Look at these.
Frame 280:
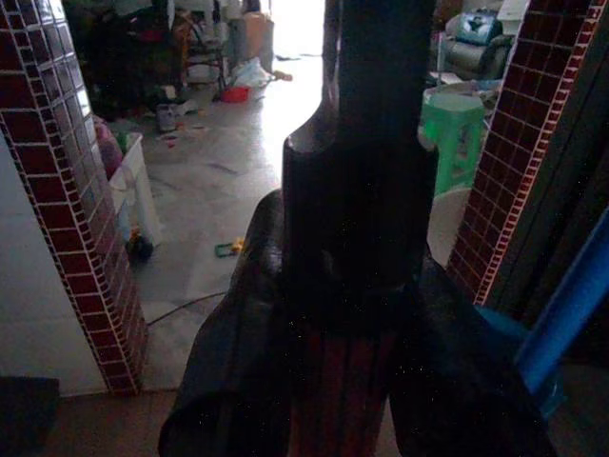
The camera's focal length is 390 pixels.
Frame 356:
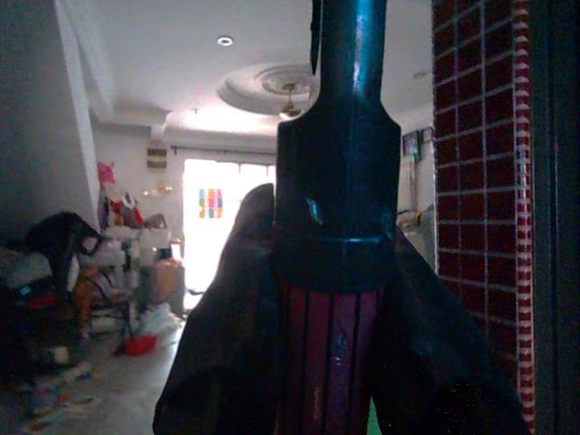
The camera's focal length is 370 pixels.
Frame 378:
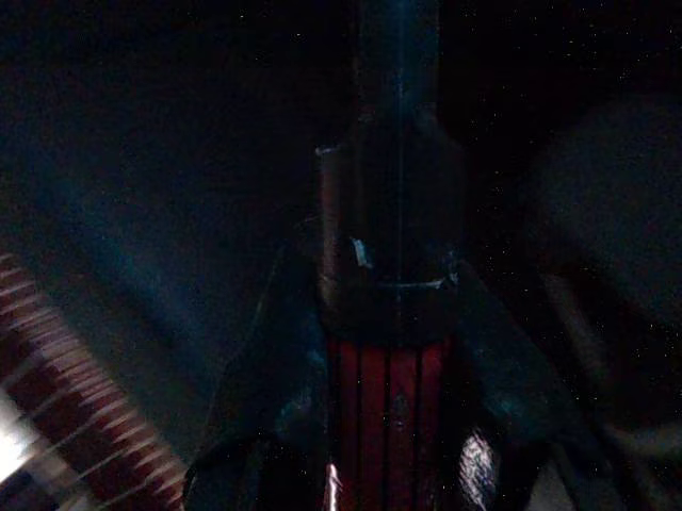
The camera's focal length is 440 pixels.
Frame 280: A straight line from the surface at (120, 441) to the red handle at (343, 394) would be 92 cm long.
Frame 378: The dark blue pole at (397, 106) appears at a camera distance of 6 cm.
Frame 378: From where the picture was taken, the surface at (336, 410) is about 7 cm away.
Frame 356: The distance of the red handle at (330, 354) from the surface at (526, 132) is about 51 cm.
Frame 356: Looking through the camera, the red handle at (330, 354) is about 6 cm away.
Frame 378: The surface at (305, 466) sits 6 cm from the camera.
